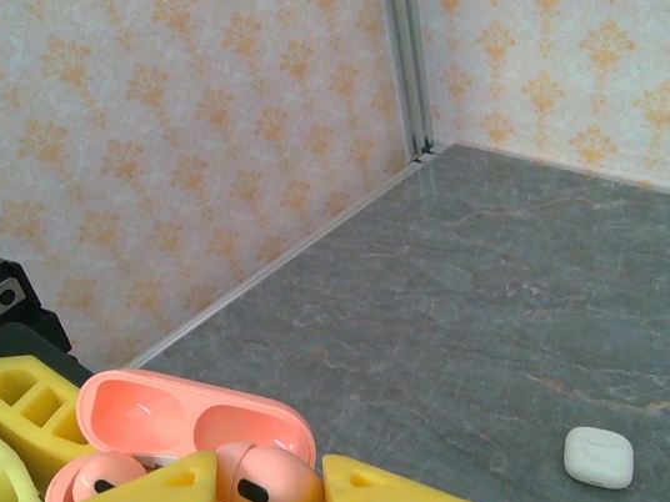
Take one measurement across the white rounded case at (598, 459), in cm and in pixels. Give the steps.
Real size ≈ 4.5 cm
Edges: (594, 486), (603, 430)
Size in the image = √((603 − 594)² + (486 − 430)²) = 57 px
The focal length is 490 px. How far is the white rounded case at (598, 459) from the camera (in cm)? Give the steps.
Depth = focal length × real size / size in the image = 490 × 4.5 / 57 = 38.7 cm
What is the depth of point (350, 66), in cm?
74.2
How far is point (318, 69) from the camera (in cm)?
71.3
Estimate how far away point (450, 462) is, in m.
0.429
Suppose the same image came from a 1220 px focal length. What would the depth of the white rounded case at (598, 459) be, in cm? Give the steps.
Depth = focal length × real size / size in the image = 1220 × 4.5 / 57 = 96.3 cm
